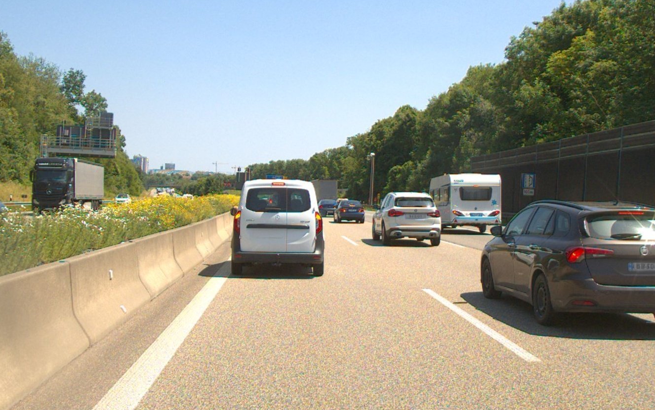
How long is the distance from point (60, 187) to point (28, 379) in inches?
2087

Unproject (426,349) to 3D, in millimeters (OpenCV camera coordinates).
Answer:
(986, 1379, 8014)

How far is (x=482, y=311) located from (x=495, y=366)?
358 cm

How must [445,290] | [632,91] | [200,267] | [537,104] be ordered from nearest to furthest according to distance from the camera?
[445,290], [200,267], [632,91], [537,104]

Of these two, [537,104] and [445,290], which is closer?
[445,290]

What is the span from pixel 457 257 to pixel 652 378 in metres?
13.7

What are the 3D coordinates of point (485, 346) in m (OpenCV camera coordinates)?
(1.63, 1.39, 8.29)

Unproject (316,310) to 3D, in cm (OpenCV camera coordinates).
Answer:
(-15, 135, 1068)

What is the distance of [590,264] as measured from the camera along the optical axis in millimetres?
8758

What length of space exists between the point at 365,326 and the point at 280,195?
219 inches

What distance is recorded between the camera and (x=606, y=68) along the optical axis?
4495 centimetres

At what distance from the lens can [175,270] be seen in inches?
551

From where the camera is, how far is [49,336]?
683 centimetres

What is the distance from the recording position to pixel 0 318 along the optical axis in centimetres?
579

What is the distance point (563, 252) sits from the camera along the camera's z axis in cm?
940

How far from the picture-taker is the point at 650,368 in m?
7.39

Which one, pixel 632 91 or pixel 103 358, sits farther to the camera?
pixel 632 91

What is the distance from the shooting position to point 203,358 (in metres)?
7.44

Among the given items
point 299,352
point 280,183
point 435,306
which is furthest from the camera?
point 280,183

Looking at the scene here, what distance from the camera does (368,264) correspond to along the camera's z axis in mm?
18407

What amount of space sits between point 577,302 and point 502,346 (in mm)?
1192

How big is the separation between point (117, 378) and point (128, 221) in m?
8.47

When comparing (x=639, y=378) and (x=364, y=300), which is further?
(x=364, y=300)
